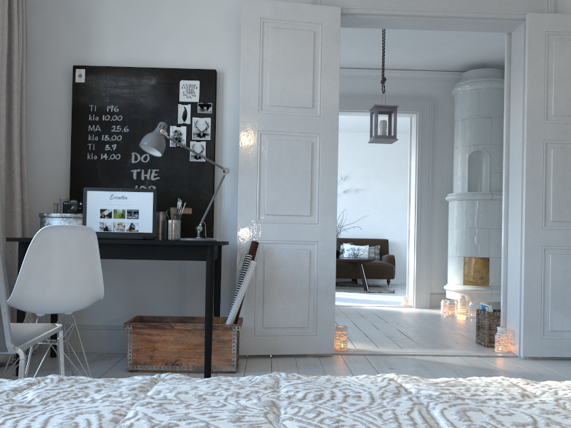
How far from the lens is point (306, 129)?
13.1ft

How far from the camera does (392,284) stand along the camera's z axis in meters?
11.0

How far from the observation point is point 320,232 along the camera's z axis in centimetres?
399

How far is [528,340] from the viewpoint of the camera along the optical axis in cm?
400

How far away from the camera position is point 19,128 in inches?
152

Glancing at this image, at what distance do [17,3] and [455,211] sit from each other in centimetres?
481

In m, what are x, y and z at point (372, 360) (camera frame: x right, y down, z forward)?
(0.57, 0.96, 3.90)

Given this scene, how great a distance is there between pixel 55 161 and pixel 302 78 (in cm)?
175

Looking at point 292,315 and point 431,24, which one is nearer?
point 292,315

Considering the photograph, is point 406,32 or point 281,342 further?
point 406,32

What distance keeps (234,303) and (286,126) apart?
1221mm

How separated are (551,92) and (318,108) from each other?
1583 mm

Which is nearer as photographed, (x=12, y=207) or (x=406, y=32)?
(x=12, y=207)

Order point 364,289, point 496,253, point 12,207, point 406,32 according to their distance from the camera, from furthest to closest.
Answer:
point 364,289
point 496,253
point 406,32
point 12,207

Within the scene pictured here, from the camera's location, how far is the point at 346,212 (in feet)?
36.5

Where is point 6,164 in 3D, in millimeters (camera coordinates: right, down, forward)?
(-1731, -305, 3741)

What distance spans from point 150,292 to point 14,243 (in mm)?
898

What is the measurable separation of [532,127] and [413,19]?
1.10 metres

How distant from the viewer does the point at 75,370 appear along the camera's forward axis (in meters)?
3.42

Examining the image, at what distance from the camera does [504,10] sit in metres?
4.15

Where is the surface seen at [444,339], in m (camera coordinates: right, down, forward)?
(1.28, 1.01, 4.81)

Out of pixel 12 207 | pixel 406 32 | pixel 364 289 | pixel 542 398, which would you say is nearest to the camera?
pixel 542 398

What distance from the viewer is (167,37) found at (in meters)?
4.11
